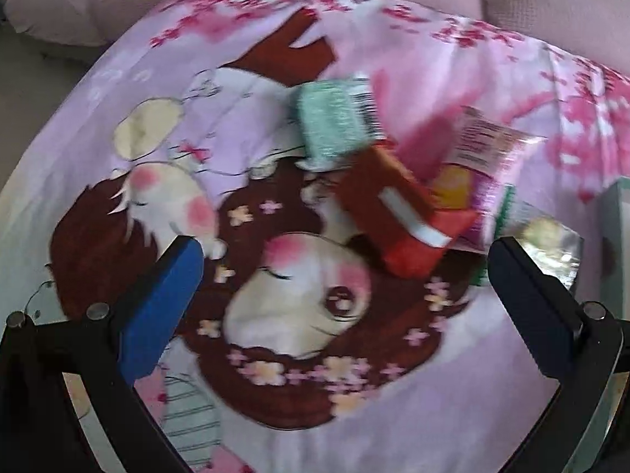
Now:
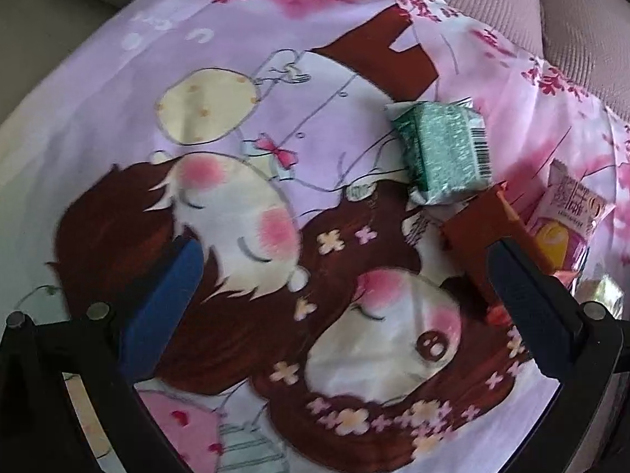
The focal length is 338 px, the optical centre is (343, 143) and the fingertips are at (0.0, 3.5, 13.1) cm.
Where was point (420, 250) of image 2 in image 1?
[321, 213]
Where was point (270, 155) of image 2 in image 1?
[189, 155]
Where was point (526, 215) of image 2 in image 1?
[430, 165]
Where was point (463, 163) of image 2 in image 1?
[344, 127]
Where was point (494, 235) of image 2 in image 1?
[374, 188]
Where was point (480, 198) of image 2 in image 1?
[360, 155]
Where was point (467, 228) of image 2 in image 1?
[354, 186]
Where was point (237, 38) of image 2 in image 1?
[169, 70]
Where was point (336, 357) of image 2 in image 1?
[248, 313]
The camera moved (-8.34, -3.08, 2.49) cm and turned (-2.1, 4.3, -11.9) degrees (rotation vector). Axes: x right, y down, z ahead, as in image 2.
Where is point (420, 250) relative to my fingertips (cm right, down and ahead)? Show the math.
Match in image 1: (321, 213)
Lens distortion: small
With the camera's turn undone = (321, 213) rotated by (2.1, -4.3, 11.9) degrees = (283, 192)
Shift in x = 283 - 420 = -137 px
Pixels from centre = 283 - 343 = -60 px
Depth = (focal length * move right - pixels from centre * move ahead) / shift = (338 * (-8.34) - (-60) * 2.49) / (-137) = (-2818.92 - (-149.4)) / (-137) = -2669.52 / (-137) = 19.5 cm
Right of the camera ~ 4.7 cm
Down from the camera ~ 6.6 cm
Offset = (right, down, depth) - fingertips = (4.7, 6.6, 19.5) - (0.0, 3.5, 13.1) = (4.7, 3.1, 6.4) cm
Between the fingers? no
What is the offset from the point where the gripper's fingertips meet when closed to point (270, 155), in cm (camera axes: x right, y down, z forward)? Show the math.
Match in image 1: (189, 155)
Lens distortion: too large to triangulate
Depth ~ 19.4 cm
Right of the camera = (x - centre x) * depth / focal length = (270 - 343) * 19.4 / 338 = -4.2 cm
Down from the camera = (y - centre y) * depth / focal length = (155 - 143) * 19.4 / 338 = 0.7 cm
Offset = (right, down, depth) - fingertips = (-4.2, 0.7, 19.4) - (0.0, 3.5, 13.1) = (-4.2, -2.8, 6.3) cm
Between the fingers? no
